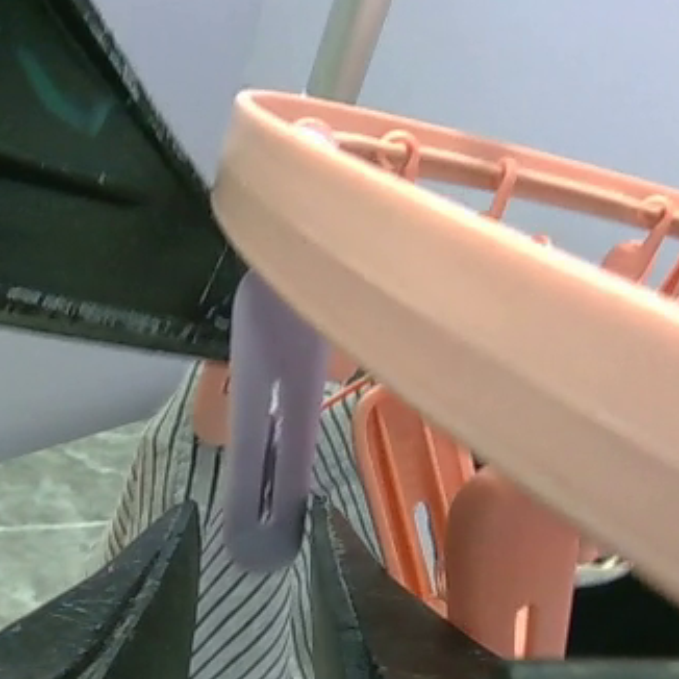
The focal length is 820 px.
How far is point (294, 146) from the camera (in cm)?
10.0
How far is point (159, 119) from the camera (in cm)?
13.8
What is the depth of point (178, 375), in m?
0.747
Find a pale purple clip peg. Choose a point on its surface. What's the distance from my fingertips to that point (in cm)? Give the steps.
Where the fingertips would meet: at (250, 524), depth ~ 14.9 cm
Pale purple clip peg: at (280, 355), depth ~ 13.2 cm
Ahead = object depth - fingertip depth = 13.2 - 14.9 = -1.7 cm
Right of the fingertips ~ 0.5 cm
Down from the fingertips ~ -2.9 cm
Distance = sqrt(ahead**2 + right**2 + down**2) = sqrt((-1.7)**2 + 0.5**2 + (-2.9)**2) = 3.4 cm
